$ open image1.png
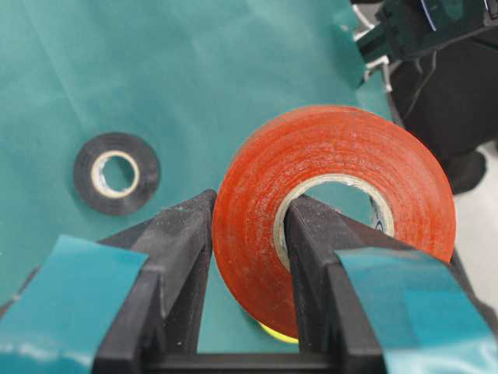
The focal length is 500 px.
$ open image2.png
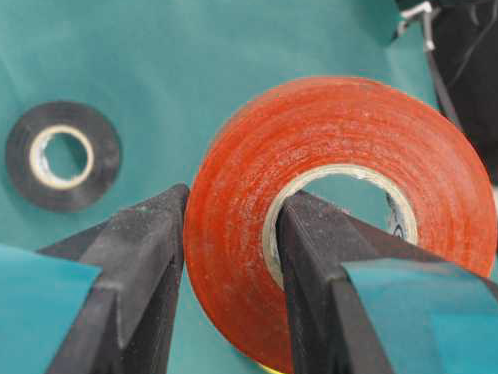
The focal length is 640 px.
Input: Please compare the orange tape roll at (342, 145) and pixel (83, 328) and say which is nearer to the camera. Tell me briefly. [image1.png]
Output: Closer: pixel (83, 328)
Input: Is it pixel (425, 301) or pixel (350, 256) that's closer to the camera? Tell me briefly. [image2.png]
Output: It looks like pixel (425, 301) is nearer.
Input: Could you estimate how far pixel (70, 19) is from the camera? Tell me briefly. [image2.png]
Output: Around 0.383 metres.
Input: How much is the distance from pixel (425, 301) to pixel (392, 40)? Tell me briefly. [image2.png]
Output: About 0.331 metres.
